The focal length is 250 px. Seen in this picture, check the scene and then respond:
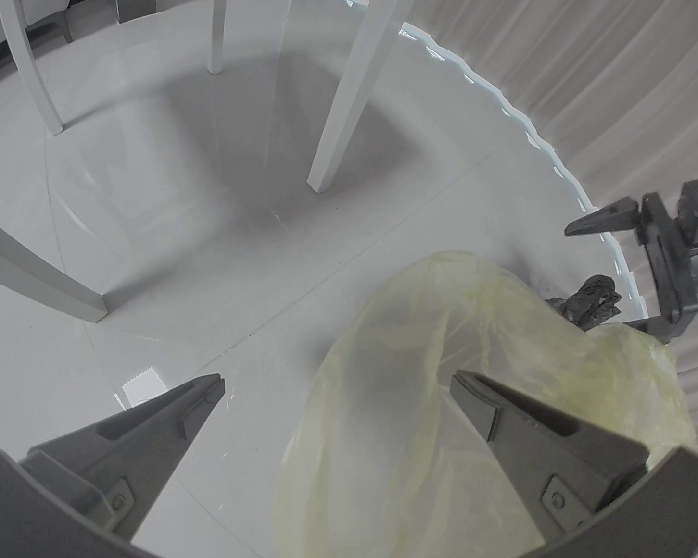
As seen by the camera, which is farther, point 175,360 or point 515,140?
point 515,140

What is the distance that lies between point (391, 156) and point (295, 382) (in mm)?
414

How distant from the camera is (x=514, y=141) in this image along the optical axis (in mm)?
752

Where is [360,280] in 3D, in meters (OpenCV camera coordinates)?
(0.015, 0.003, 0.330)

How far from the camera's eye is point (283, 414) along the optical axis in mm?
247

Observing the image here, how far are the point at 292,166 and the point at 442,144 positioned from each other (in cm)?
38.9

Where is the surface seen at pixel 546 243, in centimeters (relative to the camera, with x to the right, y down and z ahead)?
(52.6, -8.1, 56.2)

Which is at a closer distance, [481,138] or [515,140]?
[481,138]

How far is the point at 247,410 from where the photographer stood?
0.235 metres

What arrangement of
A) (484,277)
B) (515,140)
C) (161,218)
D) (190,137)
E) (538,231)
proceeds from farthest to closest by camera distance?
(515,140)
(538,231)
(484,277)
(190,137)
(161,218)

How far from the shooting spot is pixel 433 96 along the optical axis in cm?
62.9

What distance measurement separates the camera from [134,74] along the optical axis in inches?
11.77

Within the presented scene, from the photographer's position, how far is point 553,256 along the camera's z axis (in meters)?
0.558

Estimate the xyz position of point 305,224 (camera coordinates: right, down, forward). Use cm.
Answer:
(-5.8, -7.3, 32.9)

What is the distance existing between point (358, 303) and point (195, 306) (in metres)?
0.195

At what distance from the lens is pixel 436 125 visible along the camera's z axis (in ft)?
1.828

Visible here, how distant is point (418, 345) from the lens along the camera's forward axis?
32.3 centimetres

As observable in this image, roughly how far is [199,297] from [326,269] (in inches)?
6.18

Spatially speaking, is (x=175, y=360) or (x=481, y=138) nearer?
(x=175, y=360)

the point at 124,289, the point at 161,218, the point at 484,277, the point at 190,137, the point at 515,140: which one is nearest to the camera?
the point at 124,289

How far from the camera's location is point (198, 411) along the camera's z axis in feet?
0.246

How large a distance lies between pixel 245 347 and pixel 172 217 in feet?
0.614

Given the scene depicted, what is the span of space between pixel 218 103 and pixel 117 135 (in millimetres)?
186
